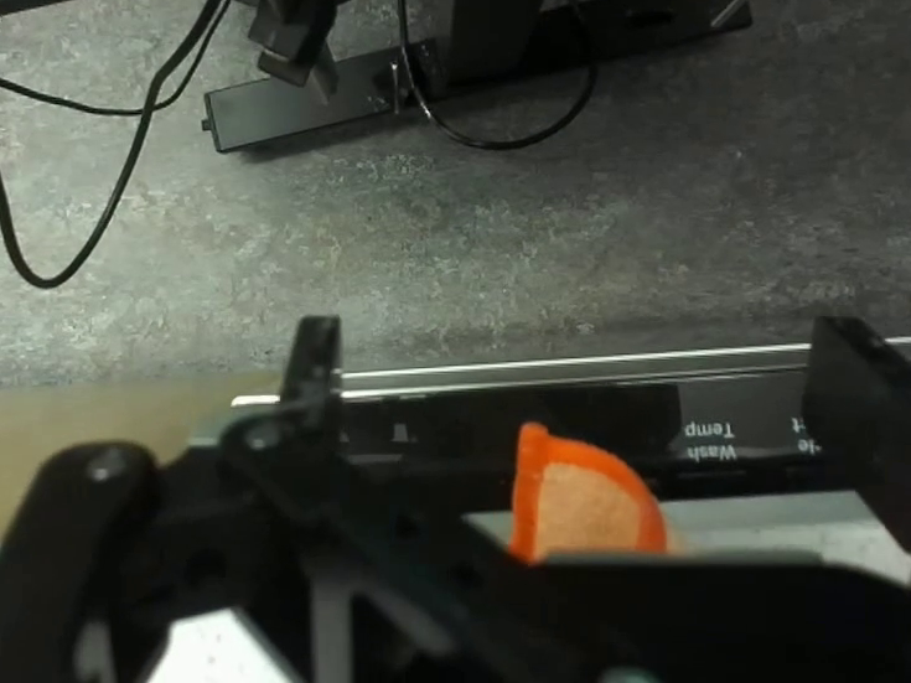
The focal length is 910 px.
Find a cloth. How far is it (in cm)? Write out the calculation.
Location: (588, 508)
Endpoints: (512, 493), (651, 493)
Span in the image = 651 - 512 = 139 px
Actual span ~ 2.8 cm
Distance from the camera = focal length * actual span / span in the image = 910 * 2.8 / 139 = 18.3 cm
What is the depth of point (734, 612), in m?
0.089
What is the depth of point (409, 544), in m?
0.090
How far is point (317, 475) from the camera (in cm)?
10.7
